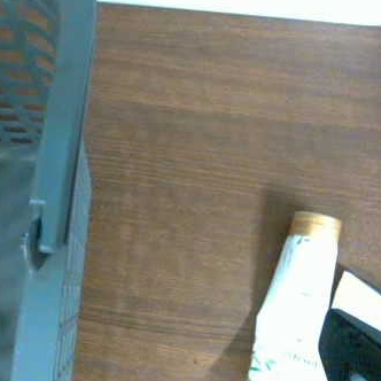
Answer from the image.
The forward offset of the gold cap at 316,225 from the gripper's fingertips along the tool axis is 10.4 in.
Measured against the claw, the gold cap at 316,225 lies right.
